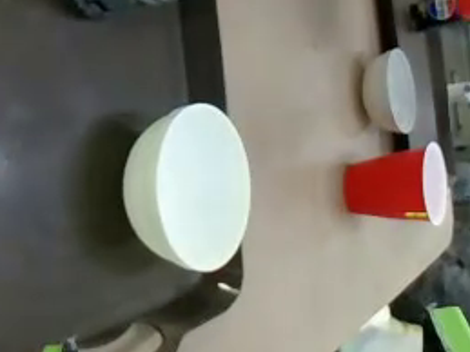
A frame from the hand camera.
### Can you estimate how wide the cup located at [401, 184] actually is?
7.7 centimetres

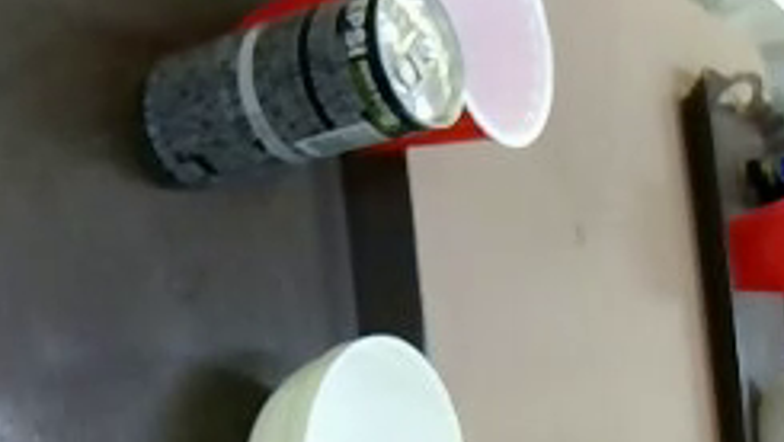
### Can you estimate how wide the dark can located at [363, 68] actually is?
4.9 centimetres

